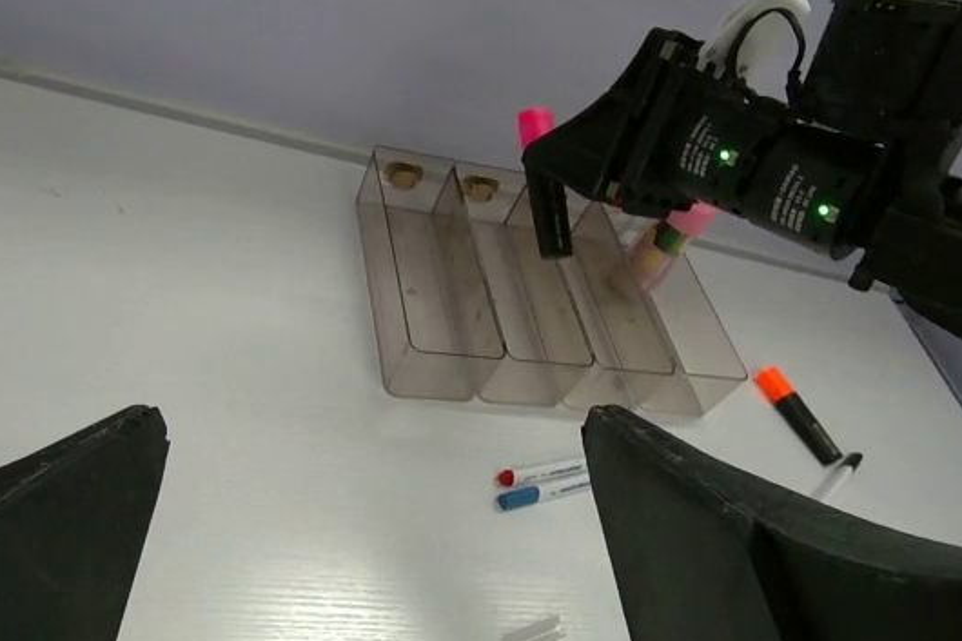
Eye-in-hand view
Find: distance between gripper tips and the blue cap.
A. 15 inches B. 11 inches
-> A. 15 inches
